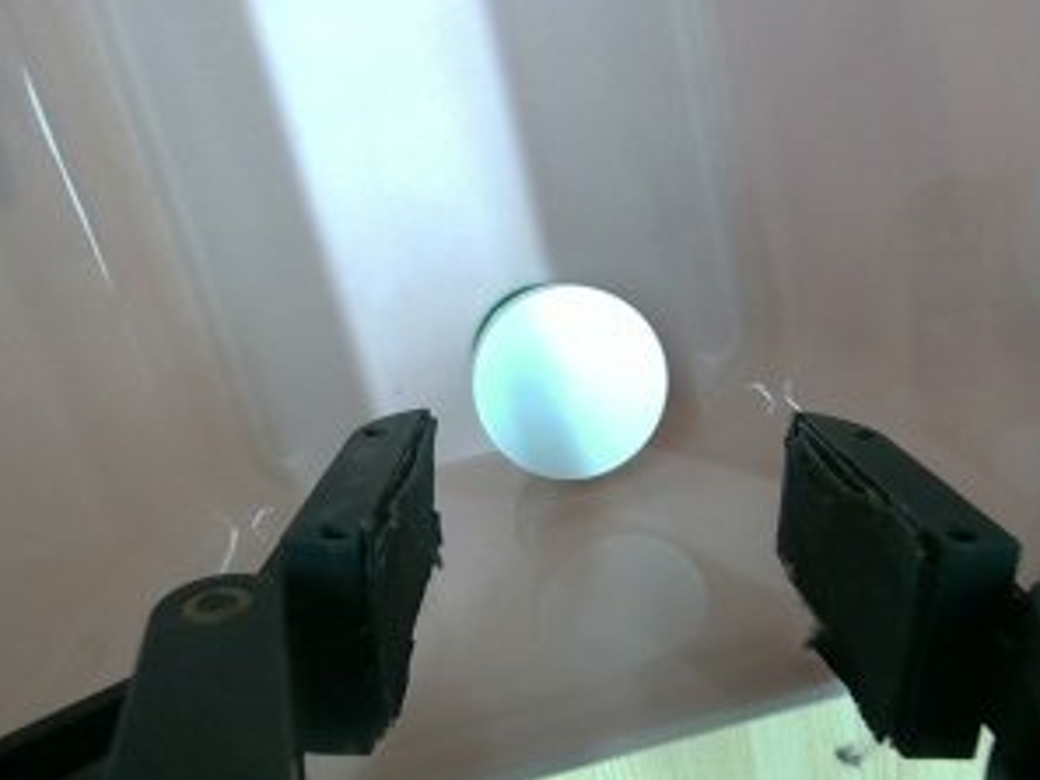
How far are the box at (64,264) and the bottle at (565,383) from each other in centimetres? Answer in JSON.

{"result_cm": 13.2}

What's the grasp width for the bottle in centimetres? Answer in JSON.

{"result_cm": 3.9}

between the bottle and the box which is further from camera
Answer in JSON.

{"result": "box"}

